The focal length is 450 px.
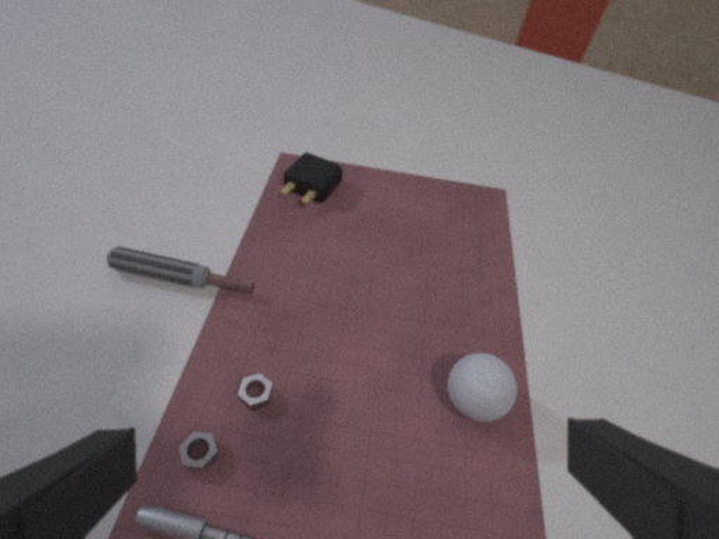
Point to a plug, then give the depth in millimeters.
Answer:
(180, 525), 232 millimeters

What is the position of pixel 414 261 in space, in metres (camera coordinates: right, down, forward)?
(0.048, -0.007, 0.385)

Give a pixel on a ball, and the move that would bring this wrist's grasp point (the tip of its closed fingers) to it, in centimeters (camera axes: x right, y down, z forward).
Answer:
(482,388), offset (7.5, 2.8, 16.2)

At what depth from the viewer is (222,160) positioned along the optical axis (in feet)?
1.475

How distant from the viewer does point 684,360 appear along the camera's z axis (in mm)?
345

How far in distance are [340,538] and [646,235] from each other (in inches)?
15.44

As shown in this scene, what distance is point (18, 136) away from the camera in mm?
444

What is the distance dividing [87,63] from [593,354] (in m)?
0.633

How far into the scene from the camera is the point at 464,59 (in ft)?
2.149

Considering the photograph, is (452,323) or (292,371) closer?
(292,371)

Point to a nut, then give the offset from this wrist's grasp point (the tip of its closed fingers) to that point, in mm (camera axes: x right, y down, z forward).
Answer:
(252, 383), offset (-69, 32, 186)

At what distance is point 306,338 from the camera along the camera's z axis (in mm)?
325

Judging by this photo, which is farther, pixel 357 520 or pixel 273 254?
pixel 273 254

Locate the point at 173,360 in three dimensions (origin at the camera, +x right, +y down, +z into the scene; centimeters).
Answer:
(-12.7, 6.2, 30.5)

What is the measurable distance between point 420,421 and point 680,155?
0.487 m

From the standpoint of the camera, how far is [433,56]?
2.137ft

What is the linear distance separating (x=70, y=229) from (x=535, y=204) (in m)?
0.426

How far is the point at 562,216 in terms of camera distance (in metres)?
0.443

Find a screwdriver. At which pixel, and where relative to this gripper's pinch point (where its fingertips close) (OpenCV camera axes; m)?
[172,270], offset (-0.138, -0.042, 0.227)

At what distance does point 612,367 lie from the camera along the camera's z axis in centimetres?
33.5
